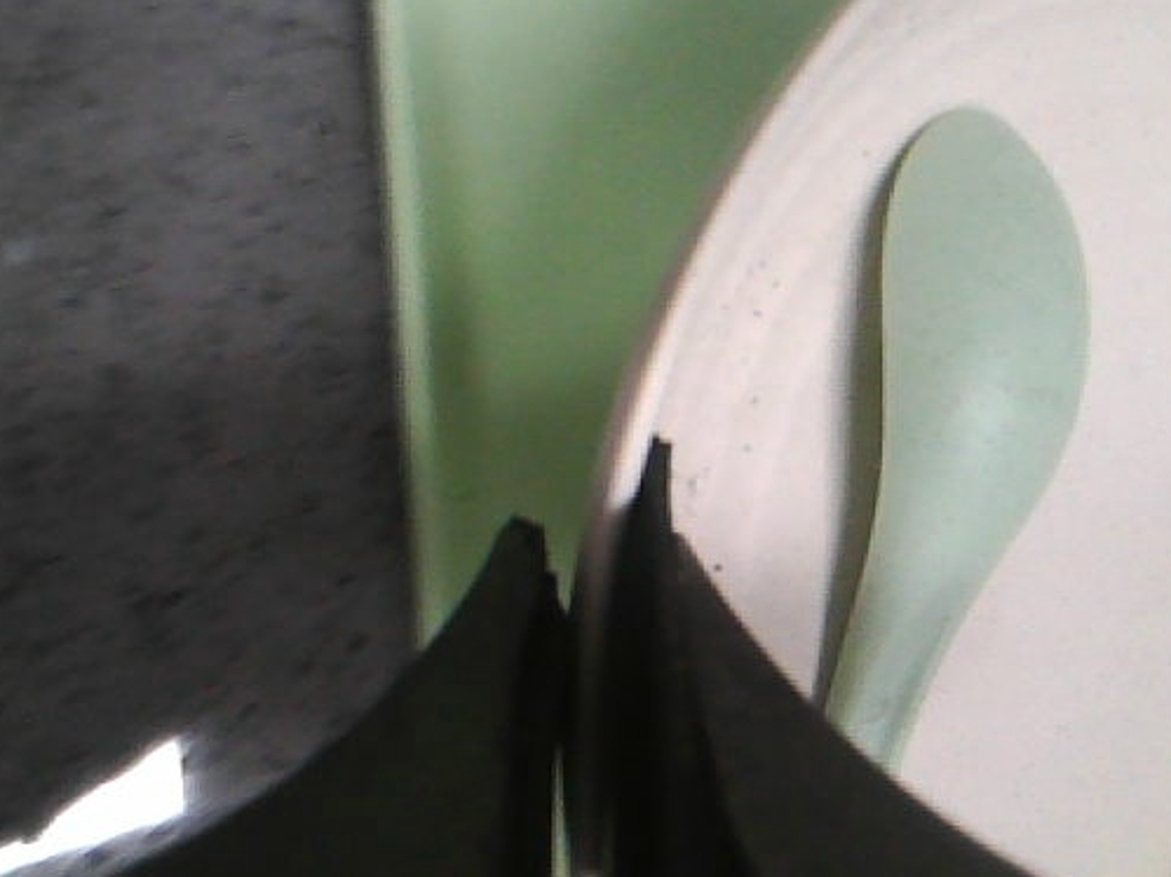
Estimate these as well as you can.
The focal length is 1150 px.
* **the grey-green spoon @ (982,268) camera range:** 17.0 centimeters
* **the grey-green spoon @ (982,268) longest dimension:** 7.8 centimeters
